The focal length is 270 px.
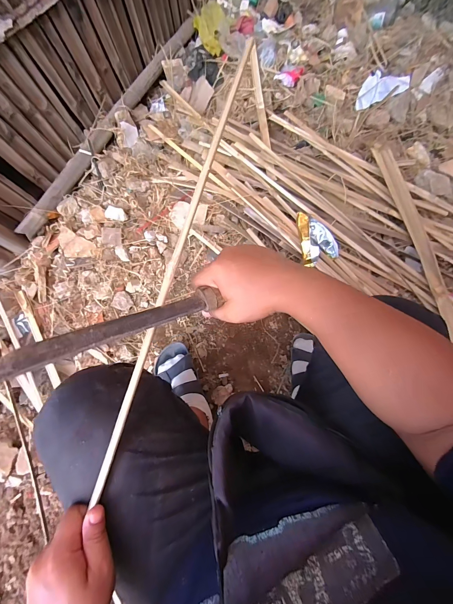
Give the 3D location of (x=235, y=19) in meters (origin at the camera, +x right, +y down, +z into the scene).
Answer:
(0.033, -0.999, 0.947)

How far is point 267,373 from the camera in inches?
29.51

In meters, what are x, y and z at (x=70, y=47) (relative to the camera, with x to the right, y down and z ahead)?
(-0.398, -0.649, 0.683)

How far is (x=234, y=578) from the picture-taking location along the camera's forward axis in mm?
239

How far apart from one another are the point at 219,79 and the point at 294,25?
1.088ft

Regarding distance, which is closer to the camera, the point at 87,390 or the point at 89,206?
the point at 87,390

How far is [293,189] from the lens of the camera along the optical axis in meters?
0.772

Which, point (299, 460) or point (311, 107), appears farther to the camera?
point (311, 107)

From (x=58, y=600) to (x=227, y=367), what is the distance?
0.536m

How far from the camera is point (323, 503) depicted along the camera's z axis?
10.89 inches

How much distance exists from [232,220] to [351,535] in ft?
2.434

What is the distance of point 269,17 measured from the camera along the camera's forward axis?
37.63 inches

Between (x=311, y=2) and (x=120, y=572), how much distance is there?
1.567 m

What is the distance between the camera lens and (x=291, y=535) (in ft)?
0.838

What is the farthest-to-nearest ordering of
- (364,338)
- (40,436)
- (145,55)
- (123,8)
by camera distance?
1. (145,55)
2. (123,8)
3. (40,436)
4. (364,338)

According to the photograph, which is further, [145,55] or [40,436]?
[145,55]

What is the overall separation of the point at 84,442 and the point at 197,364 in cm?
46.0

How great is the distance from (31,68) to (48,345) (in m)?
0.764

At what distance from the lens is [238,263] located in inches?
11.49

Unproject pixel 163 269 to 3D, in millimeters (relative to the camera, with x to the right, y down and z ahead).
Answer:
(-189, -99, 807)

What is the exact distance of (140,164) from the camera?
86.2 cm

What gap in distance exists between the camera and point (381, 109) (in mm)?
849

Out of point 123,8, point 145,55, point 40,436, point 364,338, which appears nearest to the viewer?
point 364,338
